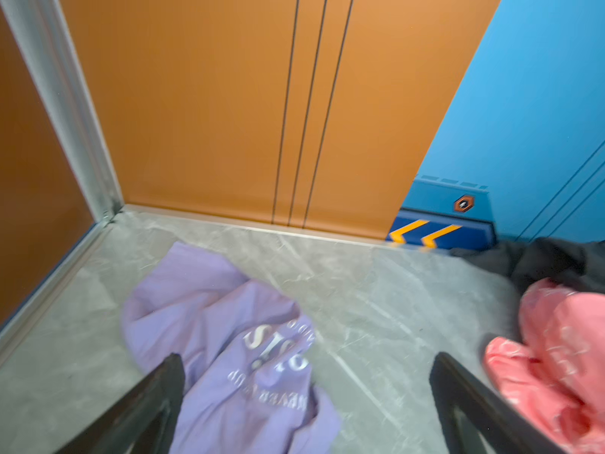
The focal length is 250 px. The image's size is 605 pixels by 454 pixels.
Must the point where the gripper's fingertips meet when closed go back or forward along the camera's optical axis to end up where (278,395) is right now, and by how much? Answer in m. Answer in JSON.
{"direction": "forward", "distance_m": 0.178}

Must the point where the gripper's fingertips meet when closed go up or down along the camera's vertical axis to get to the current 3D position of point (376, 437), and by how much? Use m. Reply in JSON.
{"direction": "down", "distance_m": 0.196}

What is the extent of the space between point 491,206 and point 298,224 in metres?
0.435

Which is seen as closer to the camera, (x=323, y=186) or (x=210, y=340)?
(x=210, y=340)

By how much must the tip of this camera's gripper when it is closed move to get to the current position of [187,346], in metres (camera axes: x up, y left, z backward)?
(-0.089, 0.145, -0.229)

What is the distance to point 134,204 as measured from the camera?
0.564 metres

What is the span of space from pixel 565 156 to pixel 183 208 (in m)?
0.786

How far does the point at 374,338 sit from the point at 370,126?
33.9 centimetres

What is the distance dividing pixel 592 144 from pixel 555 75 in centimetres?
17.8

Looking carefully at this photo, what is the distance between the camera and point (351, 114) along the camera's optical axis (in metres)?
0.436

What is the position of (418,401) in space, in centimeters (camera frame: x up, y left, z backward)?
(-22.8, -16.2, -35.3)

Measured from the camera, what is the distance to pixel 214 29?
1.201ft

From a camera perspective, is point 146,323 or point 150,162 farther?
point 150,162

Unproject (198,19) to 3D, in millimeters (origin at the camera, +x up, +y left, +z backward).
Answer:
(275, 146, -359)

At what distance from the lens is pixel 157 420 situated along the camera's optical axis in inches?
3.17

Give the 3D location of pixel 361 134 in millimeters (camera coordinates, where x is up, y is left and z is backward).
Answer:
(157, -109, -457)

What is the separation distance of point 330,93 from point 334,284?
312 mm

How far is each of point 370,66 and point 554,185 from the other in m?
0.472

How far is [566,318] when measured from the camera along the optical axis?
1.141 ft

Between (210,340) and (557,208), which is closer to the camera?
(210,340)

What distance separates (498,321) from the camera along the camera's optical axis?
473 mm

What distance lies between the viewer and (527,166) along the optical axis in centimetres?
49.1

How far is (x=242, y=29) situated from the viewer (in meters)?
0.365

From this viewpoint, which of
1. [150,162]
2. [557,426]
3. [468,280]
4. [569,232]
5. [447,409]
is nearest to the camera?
[447,409]

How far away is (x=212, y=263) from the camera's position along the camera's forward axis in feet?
1.522

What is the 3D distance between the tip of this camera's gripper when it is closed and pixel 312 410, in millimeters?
234

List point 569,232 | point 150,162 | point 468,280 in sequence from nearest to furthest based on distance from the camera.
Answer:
point 150,162 < point 468,280 < point 569,232
